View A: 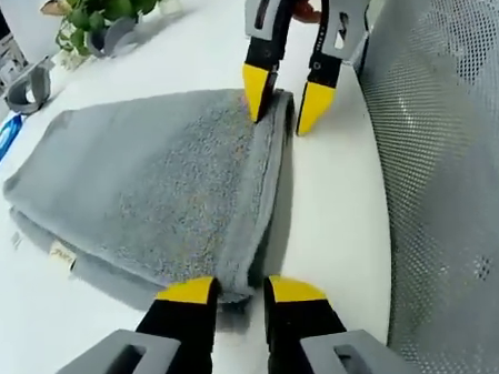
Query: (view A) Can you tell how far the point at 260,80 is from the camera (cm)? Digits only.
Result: 16.5
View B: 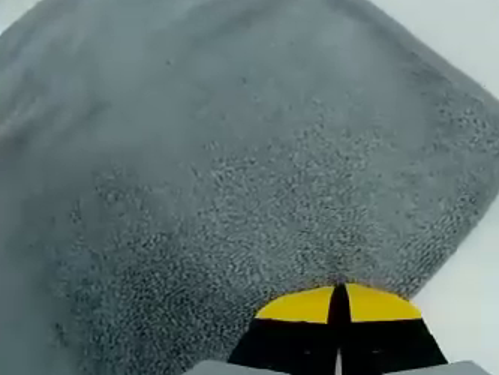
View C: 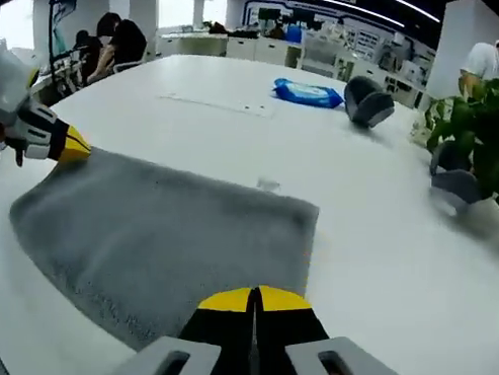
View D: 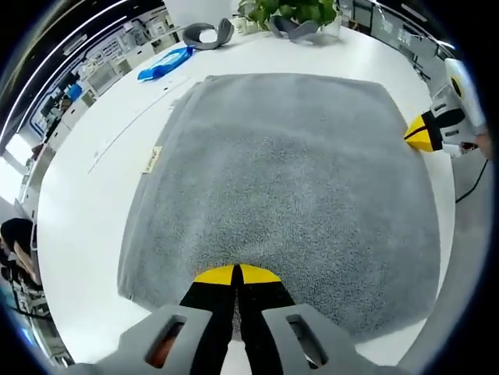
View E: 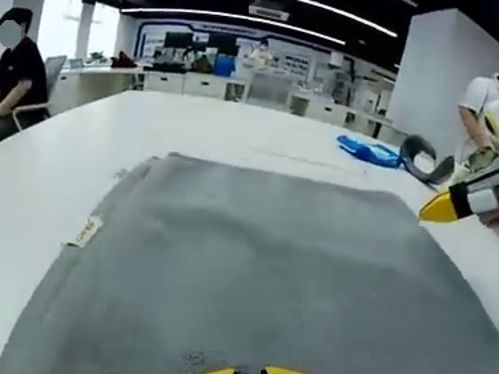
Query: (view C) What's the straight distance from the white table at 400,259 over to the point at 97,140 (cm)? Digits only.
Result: 48.5
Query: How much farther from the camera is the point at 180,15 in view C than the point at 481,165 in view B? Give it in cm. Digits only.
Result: 381.3
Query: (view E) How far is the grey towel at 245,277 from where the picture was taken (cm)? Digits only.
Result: 18.9
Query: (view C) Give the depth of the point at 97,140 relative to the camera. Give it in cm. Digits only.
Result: 30.4
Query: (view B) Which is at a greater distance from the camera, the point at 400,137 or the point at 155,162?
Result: point at 155,162
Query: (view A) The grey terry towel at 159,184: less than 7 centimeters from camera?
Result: No.
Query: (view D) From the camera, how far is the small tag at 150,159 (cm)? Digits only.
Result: 18.4
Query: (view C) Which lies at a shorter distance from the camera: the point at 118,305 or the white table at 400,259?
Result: point at 118,305
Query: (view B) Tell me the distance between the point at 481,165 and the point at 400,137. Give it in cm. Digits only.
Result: 4.2
